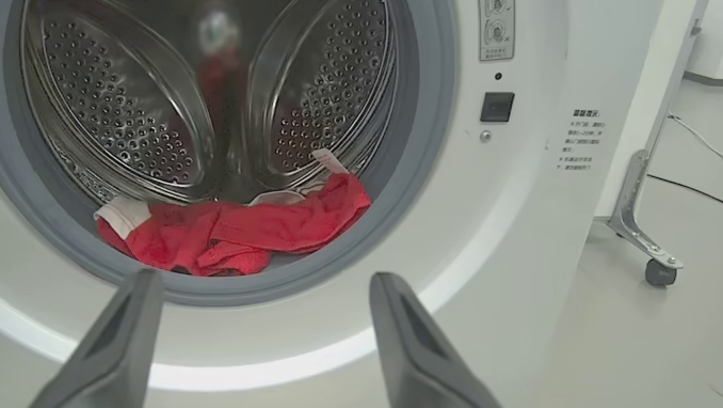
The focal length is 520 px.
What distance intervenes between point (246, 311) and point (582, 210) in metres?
0.285

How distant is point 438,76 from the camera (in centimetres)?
38.0

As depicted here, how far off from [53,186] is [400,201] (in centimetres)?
26.7

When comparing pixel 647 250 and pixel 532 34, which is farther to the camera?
pixel 647 250

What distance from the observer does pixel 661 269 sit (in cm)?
114.2

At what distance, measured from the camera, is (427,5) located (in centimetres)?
35.6

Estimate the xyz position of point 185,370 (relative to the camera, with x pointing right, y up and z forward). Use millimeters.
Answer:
(-159, -151, 445)

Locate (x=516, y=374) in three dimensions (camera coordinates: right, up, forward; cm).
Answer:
(14.4, -16.1, 50.5)

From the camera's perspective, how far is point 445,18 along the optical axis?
36.6 cm

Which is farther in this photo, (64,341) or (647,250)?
(647,250)

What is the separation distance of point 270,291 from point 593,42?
300mm

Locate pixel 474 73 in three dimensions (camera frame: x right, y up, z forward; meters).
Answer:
(0.078, 0.092, 0.390)

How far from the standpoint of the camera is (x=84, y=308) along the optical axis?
1.294ft

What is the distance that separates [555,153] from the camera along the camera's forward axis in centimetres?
41.3

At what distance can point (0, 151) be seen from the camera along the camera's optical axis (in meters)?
0.336

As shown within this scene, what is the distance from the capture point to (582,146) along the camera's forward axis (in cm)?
41.7

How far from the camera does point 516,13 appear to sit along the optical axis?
378 millimetres

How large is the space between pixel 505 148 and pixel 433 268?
4.30 inches

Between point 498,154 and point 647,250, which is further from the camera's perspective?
point 647,250

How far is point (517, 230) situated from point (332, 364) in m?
0.199

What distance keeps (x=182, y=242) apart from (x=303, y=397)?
0.622 feet
